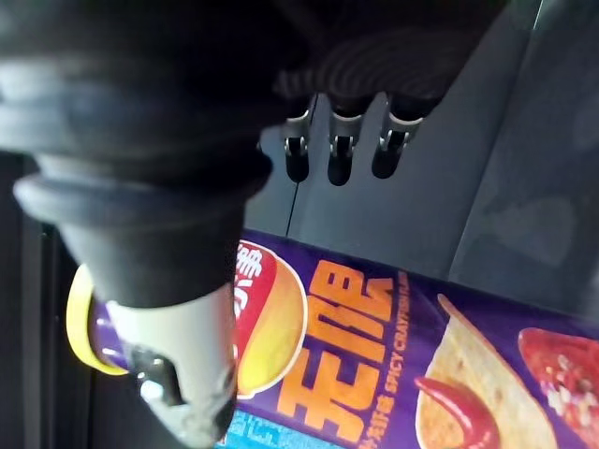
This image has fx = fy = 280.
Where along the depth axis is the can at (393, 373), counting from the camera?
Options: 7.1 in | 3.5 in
3.5 in
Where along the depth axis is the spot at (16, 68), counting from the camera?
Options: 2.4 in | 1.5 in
1.5 in
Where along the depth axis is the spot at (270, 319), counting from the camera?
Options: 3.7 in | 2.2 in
3.7 in
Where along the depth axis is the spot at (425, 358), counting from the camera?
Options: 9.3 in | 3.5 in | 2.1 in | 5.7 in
3.5 in
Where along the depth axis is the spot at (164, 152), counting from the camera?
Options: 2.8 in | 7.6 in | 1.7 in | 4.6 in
1.7 in
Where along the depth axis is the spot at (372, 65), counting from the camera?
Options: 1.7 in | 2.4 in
2.4 in
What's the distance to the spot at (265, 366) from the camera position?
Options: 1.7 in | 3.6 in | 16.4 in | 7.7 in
3.6 in
